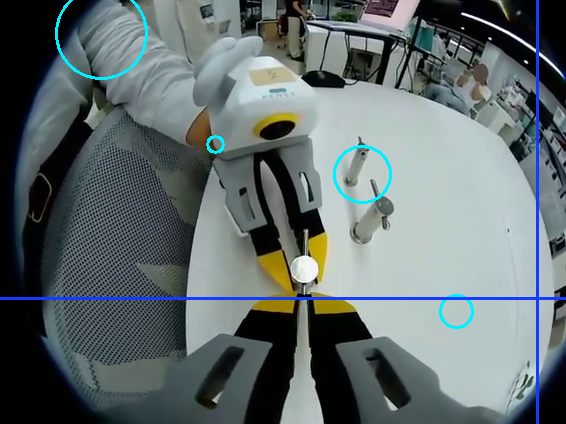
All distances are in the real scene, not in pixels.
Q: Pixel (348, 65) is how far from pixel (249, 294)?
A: Close to 269.1 centimeters.
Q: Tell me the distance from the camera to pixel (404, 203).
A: Roughly 22.4 centimeters from the viewpoint.
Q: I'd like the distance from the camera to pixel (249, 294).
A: Close to 17.1 centimeters.
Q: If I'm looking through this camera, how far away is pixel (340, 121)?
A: The camera is 30.5 centimeters from pixel (340, 121).
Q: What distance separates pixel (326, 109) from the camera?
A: 32.2 centimeters or so.
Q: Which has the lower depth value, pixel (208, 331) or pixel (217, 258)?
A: Pixel (208, 331), it seems.
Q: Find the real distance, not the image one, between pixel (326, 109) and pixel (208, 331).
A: My estimate is 39.7 centimeters.
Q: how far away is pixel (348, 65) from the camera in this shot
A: About 179.8 centimeters.
